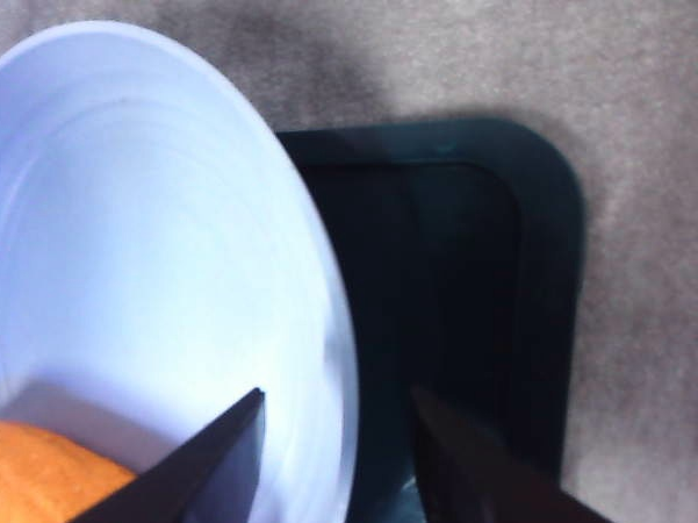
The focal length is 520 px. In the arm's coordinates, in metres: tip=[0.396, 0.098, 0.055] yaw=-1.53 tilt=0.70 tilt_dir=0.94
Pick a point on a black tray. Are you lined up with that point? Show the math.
Black tray: at (466, 292)
Going straight down, the gripper lands at: (343, 401)
Error right in the picture ≈ 0.024 m
Error up in the picture ≈ 0.027 m
Picture right, in the arm's axes = (cos(yaw), sin(yaw)) = (cos(-1.53), sin(-1.53)) = (0.041, -0.999)
Picture up, in the arm's axes = (-sin(yaw), cos(yaw)) = (0.999, 0.041)
Move = error right × picture right + error up × picture up = 0.024 × (0.041, -0.999) + 0.027 × (0.999, 0.041) = (0.028, -0.023) m
New position = tip + move = (0.396, 0.098) + (0.028, -0.023) = (0.424, 0.075) m
Distance to move = √(0.028² + (-0.023)²) = 0.036 m
Lined up (within 0.02 m)? 0.036 ≥ 0.02, so no
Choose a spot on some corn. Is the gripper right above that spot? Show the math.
Corn: at (24, 489)
Going straight down, the gripper lands at: (343, 401)
Error right in the picture ≈ -0.106 m
Error up in the picture ≈ -0.037 m
Picture right, in the arm's axes = (cos(yaw), sin(yaw)) = (cos(-1.53), sin(-1.53)) = (0.041, -0.999)
Picture up, in the arm's axes = (-sin(yaw), cos(yaw)) = (0.999, 0.041)
Move = error right × picture right + error up × picture up = -0.106 × (0.041, -0.999) + (-0.037) × (0.999, 0.041) = (-0.041, 0.104) m
New position = tip + move = (0.396, 0.098) + (-0.041, 0.104) = (0.355, 0.202) m
Distance to move = √((-0.041)² + 0.104²) = 0.112 m
Lined up (within 0.02 m)? 0.112 ≥ 0.02, so no
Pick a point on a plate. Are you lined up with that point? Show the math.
Plate: at (130, 233)
Going straight down, the gripper lands at: (343, 401)
Error right in the picture ≈ -0.092 m
Error up in the picture ≈ 0.047 m
Picture right, in the arm's axes = (cos(yaw), sin(yaw)) = (cos(-1.53), sin(-1.53)) = (0.041, -0.999)
Picture up, in the arm's axes = (-sin(yaw), cos(yaw)) = (0.999, 0.041)
Move = error right × picture right + error up × picture up = -0.092 × (0.041, -0.999) + 0.047 × (0.999, 0.041) = (0.043, 0.094) m
New position = tip + move = (0.396, 0.098) + (0.043, 0.094) = (0.439, 0.192) m
Distance to move = √(0.043² + 0.094²) = 0.103 m
Lined up (within 0.02 m)? 0.103 ≥ 0.02, so no
